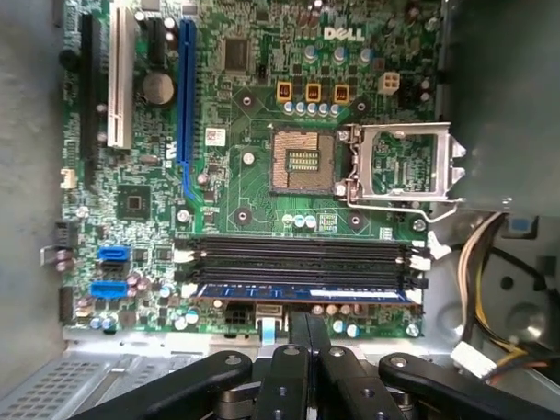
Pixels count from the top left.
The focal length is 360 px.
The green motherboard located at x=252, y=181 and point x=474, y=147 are 13.4 centimeters apart.
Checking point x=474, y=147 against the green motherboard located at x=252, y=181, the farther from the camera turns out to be the green motherboard located at x=252, y=181.
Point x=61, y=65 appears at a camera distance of 22.8 centimeters.
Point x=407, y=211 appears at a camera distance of 22.3 centimeters.
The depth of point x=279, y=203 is 24.0 centimeters.
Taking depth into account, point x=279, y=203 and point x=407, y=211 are 8.1 centimeters apart.
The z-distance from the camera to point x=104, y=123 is 22.7 centimeters.
